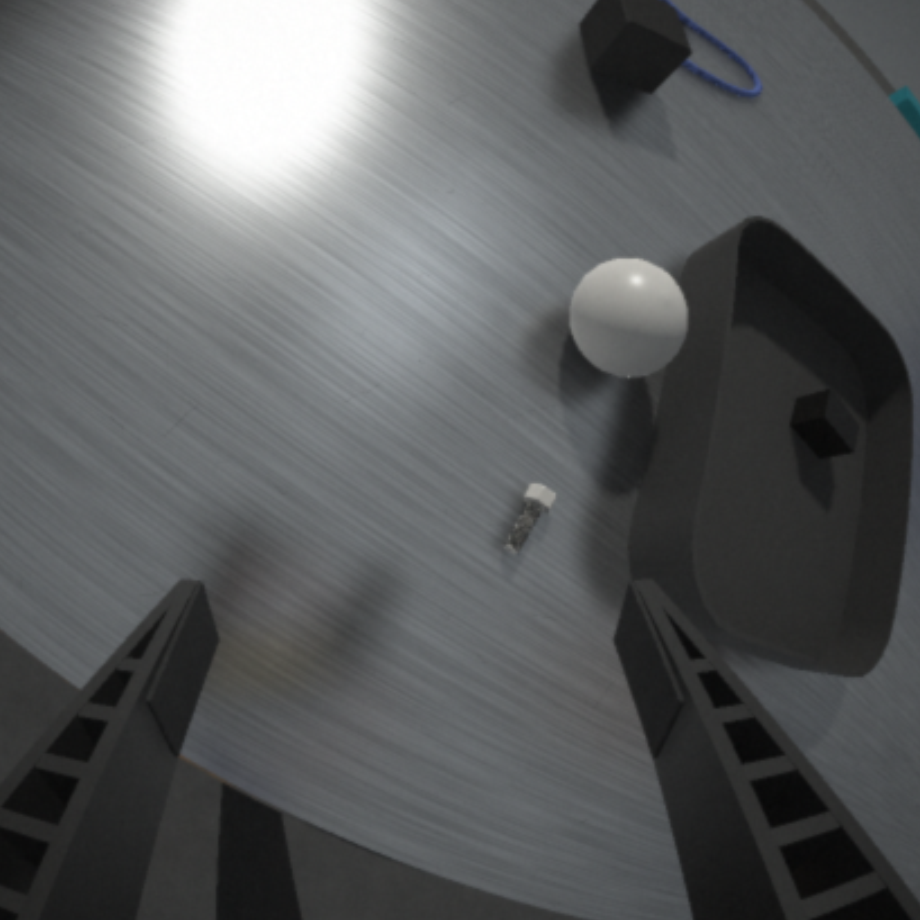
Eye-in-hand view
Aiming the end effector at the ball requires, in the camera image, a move up.
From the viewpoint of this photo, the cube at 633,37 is 21.0 cm away.
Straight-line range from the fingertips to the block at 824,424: 22.9 cm.
